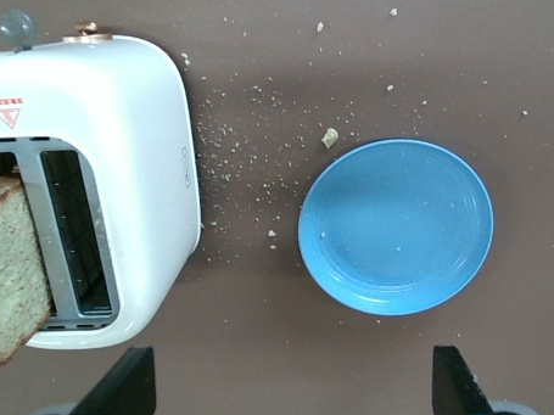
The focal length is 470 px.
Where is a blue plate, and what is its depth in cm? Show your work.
Pixel: (398, 220)
Edges: (298, 226), (492, 226)
Apparent size = 492 − 298 = 194 px
True size ≈ 19.7 cm
Depth = focal length × true size / apparent size = 470 × 19.7 / 194 = 47.7 cm
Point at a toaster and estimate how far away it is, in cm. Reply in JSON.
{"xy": [84, 111], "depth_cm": 29.7}
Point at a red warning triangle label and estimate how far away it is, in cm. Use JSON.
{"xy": [9, 115], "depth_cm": 29.4}
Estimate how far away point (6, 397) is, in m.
0.578
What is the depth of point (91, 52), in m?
0.325
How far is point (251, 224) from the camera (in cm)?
49.8
